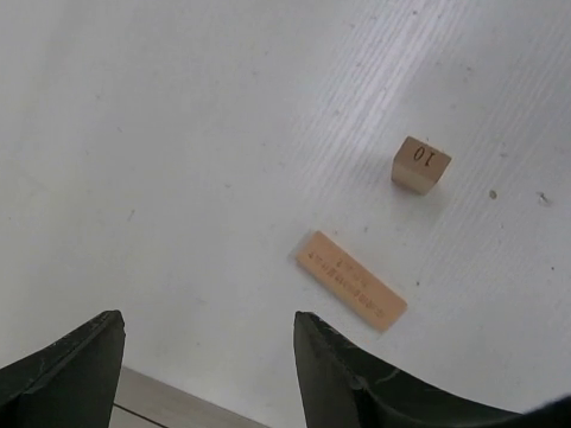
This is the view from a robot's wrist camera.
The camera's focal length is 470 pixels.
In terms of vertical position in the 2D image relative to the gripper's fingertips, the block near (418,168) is further up.
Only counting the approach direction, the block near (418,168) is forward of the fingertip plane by 0.103 m.
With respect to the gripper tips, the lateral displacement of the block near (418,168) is 0.104 m right.
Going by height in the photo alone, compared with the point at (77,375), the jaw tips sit higher.
